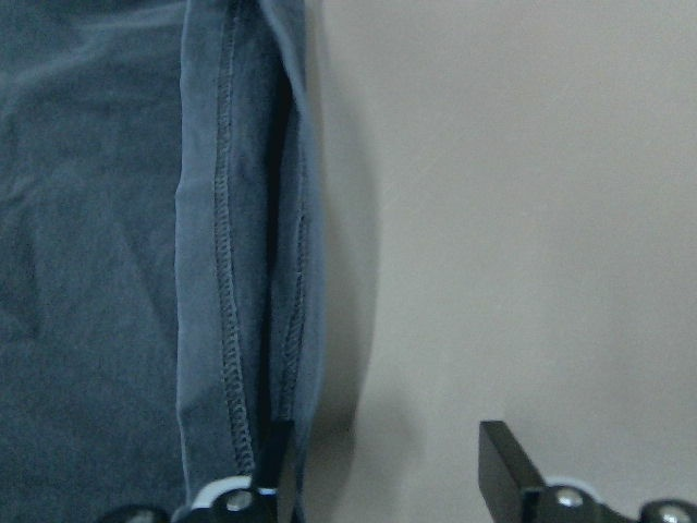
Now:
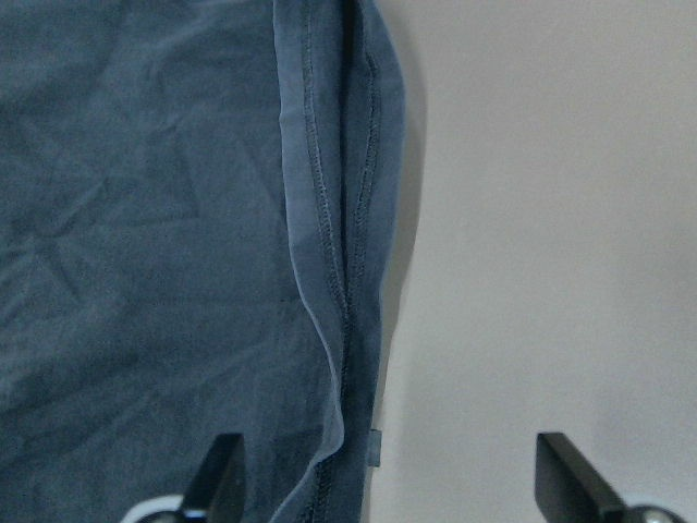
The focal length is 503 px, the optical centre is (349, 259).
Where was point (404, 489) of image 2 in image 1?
out of view
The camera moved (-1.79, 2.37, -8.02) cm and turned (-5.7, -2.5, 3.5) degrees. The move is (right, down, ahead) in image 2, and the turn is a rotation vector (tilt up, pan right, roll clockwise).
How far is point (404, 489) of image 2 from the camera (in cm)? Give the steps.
In image 1: out of view, so can't triangulate
Depth by eye ≈ 21.5 cm
